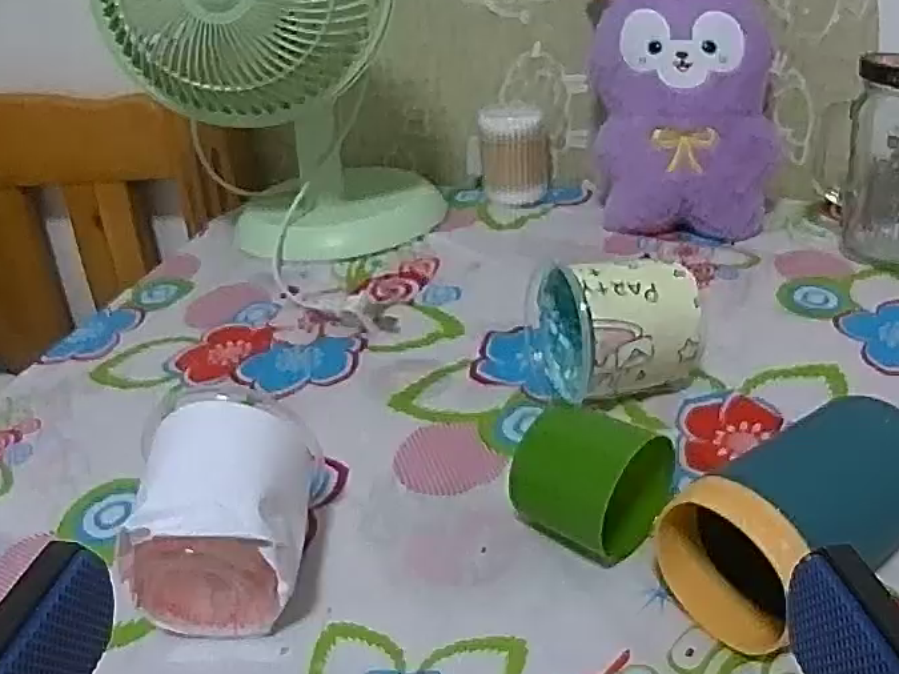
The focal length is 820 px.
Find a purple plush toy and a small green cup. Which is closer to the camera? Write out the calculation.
Purple plush toy: pixel (679, 64), depth ~ 55.3 cm
Small green cup: pixel (590, 478), depth ~ 29.2 cm
Depths: 29.2 < 55.3
Closer: small green cup
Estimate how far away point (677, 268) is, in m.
0.399
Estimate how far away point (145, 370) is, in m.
0.482
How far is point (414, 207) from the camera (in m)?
0.646
